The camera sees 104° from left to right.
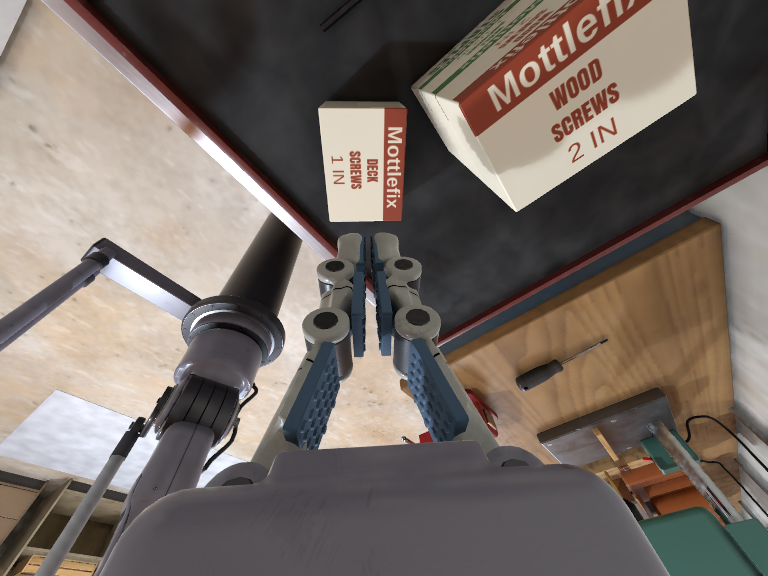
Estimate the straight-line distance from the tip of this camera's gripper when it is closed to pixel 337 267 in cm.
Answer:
2.4

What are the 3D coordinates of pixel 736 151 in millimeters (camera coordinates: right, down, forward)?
(387, -150, 328)

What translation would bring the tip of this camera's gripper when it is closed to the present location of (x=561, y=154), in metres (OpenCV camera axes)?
(0.100, -0.062, 0.017)

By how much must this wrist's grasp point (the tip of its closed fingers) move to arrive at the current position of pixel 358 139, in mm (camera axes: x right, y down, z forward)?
(-14, -115, 107)

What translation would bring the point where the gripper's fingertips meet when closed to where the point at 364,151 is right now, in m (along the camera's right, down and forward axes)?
(-0.010, -0.107, 0.112)

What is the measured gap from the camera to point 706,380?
739mm

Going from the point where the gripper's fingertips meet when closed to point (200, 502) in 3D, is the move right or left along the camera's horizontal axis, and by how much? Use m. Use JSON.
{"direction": "left", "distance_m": 0.020}

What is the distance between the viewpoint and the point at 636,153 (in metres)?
0.32

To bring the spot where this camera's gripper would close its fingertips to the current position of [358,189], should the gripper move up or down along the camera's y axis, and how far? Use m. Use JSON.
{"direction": "up", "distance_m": 0.081}

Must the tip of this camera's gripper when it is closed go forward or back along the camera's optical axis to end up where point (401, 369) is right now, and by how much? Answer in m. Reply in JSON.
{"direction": "back", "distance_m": 0.037}

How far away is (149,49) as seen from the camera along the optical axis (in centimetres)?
24.6

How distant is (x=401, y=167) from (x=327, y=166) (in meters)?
0.06

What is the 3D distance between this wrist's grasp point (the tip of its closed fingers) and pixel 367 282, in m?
0.25

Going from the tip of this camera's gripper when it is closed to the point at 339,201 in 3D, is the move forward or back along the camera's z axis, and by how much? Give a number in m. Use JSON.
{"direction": "forward", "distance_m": 0.136}

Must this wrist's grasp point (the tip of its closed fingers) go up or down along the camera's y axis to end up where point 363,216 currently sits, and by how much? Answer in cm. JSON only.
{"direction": "up", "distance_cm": 6.1}

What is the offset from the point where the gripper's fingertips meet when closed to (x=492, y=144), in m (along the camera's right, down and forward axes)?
(0.062, -0.065, 0.012)

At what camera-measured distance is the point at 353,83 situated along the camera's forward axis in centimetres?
26.9

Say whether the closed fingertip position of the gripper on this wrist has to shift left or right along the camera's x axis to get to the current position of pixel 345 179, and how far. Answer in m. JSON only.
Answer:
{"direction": "left", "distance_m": 0.027}

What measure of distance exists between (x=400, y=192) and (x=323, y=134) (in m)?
0.08

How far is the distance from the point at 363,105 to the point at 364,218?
0.09m
